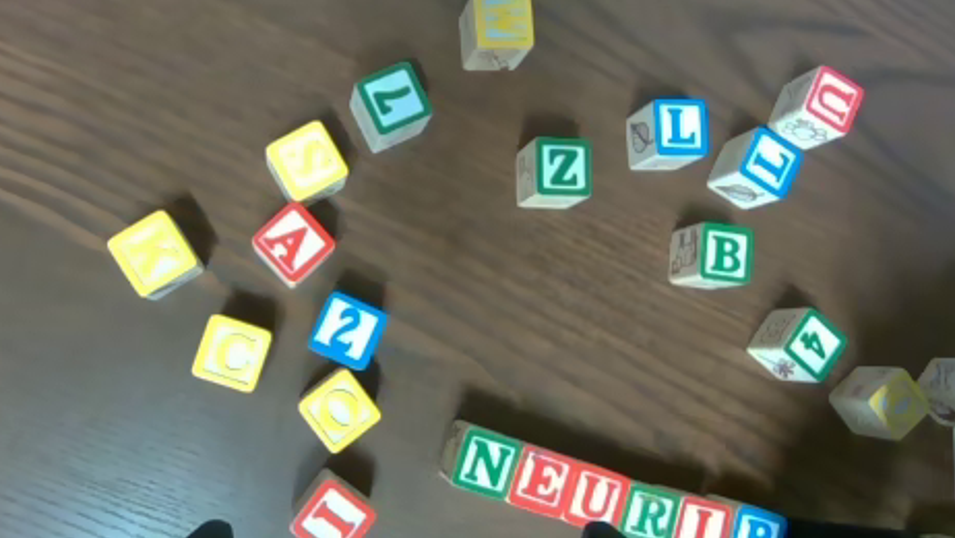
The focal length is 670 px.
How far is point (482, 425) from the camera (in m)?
0.360
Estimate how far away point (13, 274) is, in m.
0.325
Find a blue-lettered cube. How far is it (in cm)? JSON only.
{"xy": [668, 129], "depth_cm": 35.0}
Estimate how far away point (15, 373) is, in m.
0.323
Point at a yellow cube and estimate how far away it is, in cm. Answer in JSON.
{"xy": [337, 408], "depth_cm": 31.8}
